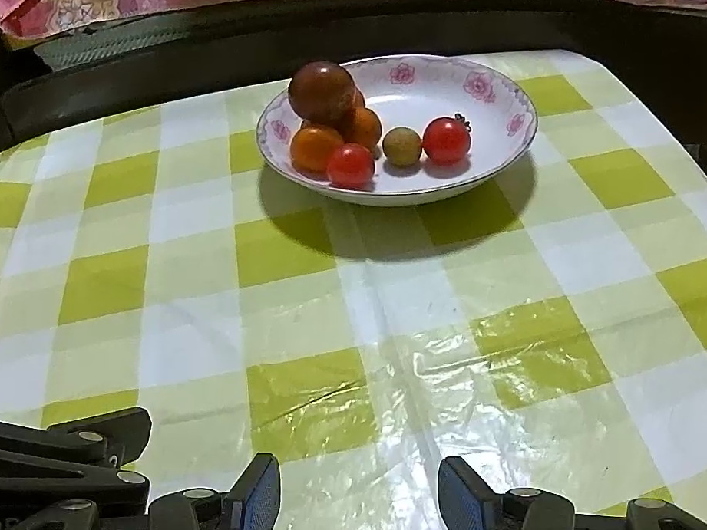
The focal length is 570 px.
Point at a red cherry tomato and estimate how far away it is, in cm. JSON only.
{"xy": [448, 141], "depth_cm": 33.0}
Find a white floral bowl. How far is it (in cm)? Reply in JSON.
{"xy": [410, 92], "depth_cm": 39.9}
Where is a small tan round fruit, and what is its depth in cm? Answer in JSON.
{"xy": [401, 144], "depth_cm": 33.7}
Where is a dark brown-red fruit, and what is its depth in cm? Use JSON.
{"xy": [320, 89], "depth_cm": 32.5}
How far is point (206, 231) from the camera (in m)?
0.337
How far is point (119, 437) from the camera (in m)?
0.161
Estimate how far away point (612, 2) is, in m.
0.412
